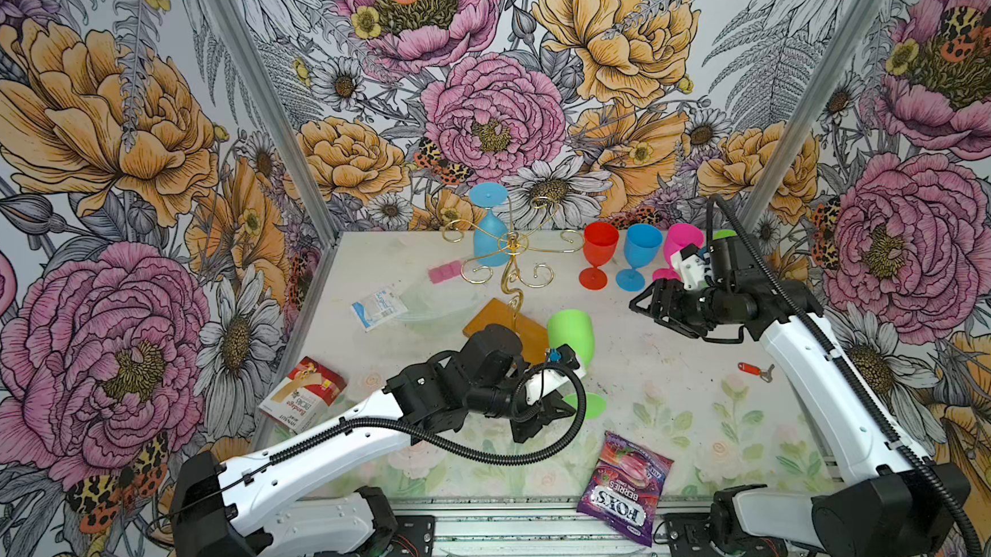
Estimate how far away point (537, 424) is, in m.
0.59
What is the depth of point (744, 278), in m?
0.59
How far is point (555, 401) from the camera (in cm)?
62.3
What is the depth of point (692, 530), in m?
0.76
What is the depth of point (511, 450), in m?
0.86
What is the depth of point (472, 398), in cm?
56.3
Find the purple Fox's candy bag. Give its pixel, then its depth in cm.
(623, 491), 78.6 cm
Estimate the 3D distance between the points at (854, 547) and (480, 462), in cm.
37.6
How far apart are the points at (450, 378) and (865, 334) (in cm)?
82.3
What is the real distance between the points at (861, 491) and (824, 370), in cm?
11.9
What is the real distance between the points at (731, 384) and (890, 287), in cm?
34.2
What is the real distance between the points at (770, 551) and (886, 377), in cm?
38.2
